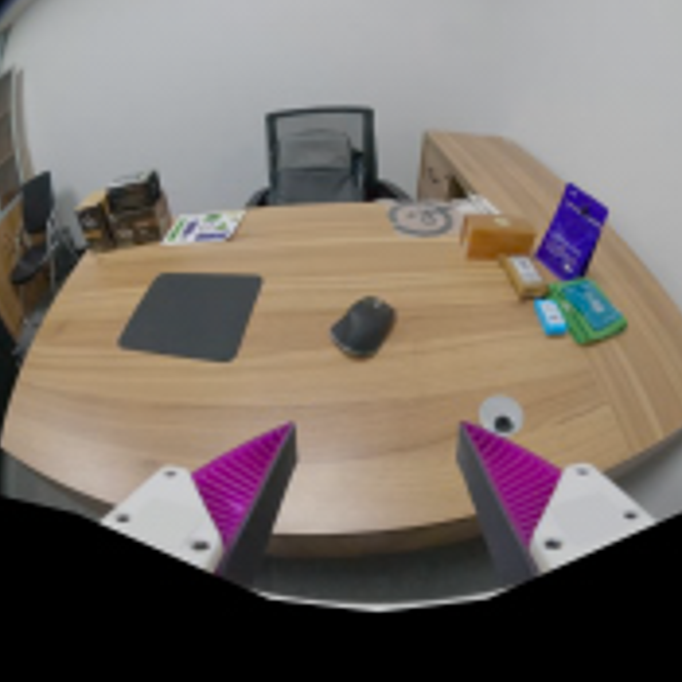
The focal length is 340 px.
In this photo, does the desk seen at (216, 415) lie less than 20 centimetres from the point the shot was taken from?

no

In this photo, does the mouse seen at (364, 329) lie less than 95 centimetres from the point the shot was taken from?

yes

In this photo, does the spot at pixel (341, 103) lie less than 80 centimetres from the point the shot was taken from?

no

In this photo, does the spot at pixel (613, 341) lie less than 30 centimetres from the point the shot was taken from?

no

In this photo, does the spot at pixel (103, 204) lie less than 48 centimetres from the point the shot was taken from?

no

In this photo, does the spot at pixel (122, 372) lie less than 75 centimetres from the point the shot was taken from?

yes

